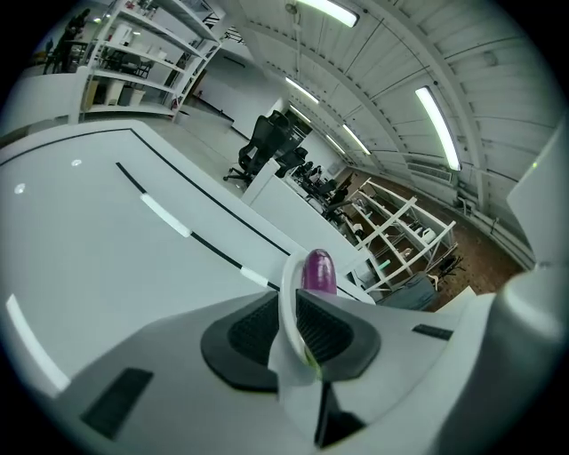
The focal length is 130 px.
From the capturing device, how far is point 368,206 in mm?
3301

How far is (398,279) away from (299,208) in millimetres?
2451

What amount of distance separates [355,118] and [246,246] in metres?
4.631

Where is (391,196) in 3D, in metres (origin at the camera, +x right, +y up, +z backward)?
(2.476, 0.705, -2.604)

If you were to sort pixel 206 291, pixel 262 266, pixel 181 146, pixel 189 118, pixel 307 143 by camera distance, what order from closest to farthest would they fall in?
pixel 206 291 < pixel 262 266 < pixel 181 146 < pixel 189 118 < pixel 307 143

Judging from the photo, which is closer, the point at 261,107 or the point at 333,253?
the point at 333,253

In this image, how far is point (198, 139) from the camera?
82.36 inches

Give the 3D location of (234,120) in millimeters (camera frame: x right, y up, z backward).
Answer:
(-1822, 3847, -3911)

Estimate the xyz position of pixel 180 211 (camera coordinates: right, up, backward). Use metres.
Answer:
(-0.116, 0.018, -0.127)

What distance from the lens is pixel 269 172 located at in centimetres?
25.9

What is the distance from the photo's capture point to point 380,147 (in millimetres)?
3117

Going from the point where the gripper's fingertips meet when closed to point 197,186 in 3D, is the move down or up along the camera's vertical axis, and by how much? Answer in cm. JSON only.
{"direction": "up", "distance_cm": 11.3}

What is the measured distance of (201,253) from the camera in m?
0.116

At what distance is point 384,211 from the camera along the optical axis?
2.524m

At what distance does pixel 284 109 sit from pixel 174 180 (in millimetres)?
5753

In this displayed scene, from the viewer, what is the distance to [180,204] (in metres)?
0.132

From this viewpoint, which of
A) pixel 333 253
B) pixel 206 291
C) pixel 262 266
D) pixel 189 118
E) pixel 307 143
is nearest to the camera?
pixel 206 291

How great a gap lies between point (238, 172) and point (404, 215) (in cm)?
328.5

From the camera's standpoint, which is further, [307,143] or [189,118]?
[307,143]

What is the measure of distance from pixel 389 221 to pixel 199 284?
284.9 cm

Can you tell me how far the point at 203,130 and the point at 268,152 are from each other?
255.1 centimetres

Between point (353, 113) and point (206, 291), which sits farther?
point (353, 113)

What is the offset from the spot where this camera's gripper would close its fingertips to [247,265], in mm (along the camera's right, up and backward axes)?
(-51, 10, -37)

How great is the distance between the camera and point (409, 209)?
2051 millimetres

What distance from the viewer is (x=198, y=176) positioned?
185 millimetres

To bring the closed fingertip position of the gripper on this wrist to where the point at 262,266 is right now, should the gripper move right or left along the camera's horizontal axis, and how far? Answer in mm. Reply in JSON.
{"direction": "left", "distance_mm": 36}

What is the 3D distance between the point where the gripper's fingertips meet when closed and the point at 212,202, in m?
0.154
